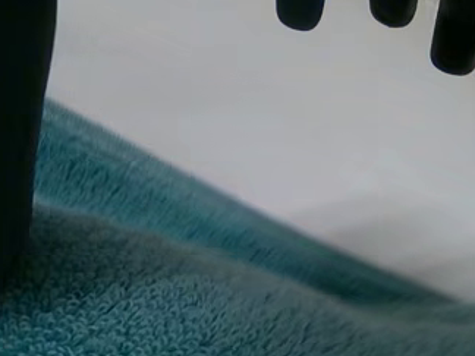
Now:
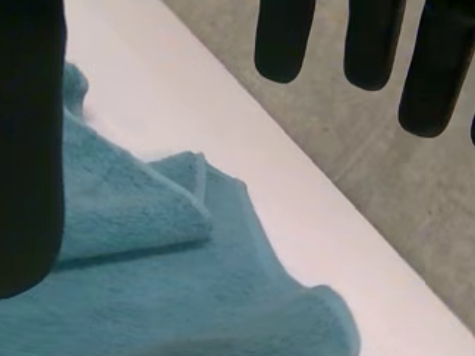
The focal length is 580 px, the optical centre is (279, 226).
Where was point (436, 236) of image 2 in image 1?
out of view
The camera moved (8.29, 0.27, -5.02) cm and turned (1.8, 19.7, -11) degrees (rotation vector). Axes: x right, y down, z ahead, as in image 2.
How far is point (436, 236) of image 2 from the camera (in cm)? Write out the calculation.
In image 1: out of view, so can't triangulate
Depth by eye ~ 60.9 cm
